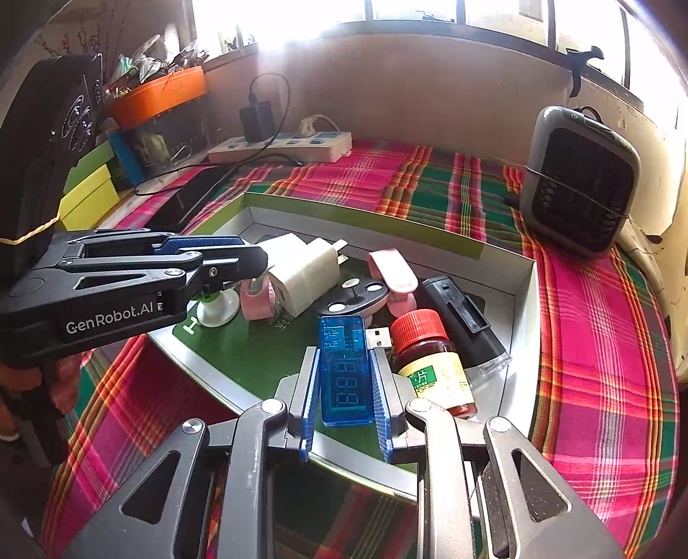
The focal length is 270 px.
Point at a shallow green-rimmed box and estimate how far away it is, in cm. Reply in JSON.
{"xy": [502, 278], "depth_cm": 15.3}
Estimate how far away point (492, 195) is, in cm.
26.2
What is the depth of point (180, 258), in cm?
9.6
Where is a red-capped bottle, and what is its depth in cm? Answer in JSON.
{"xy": [426, 354], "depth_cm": 10.9}
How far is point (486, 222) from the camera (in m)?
0.219
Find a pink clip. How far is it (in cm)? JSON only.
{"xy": [256, 303], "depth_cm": 15.2}
